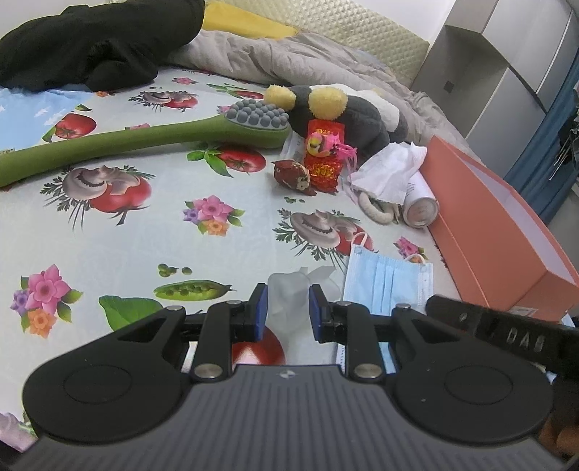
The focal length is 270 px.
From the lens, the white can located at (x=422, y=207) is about 14.4 inches away.
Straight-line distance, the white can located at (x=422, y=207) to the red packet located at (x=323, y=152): 6.6 inches.
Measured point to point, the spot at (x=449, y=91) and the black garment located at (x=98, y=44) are 95.4 inches apart.
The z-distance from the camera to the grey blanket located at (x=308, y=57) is 25.6 inches.
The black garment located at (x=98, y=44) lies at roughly 12.3 inches from the camera.
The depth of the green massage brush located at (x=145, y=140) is 10.7 inches.
